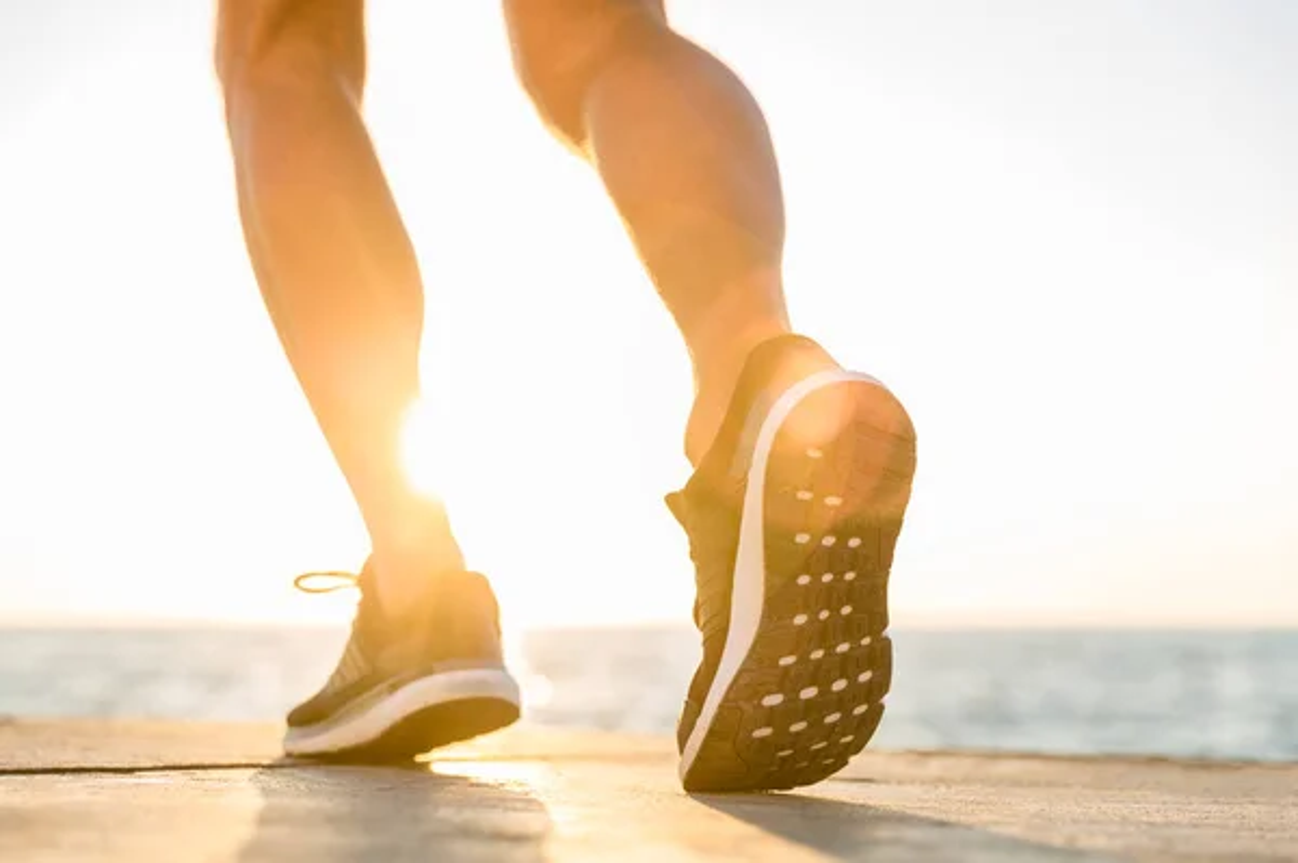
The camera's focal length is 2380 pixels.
how wide the black sneaker at x=795, y=572 is?
a) 0.20 metres
b) 0.06 metres
c) 0.11 metres
Answer: c
Find the depth of the black sneaker at x=795, y=572.
a) 1.33 metres
b) 2.49 metres
c) 4.66 metres
Answer: a
